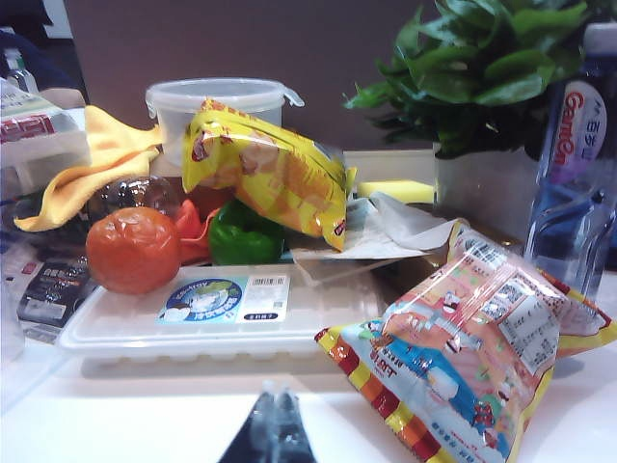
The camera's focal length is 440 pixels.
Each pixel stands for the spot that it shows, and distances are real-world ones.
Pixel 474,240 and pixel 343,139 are 438 millimeters apart.
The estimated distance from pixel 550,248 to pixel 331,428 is 242 millimeters.
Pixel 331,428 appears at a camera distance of 294 millimeters.
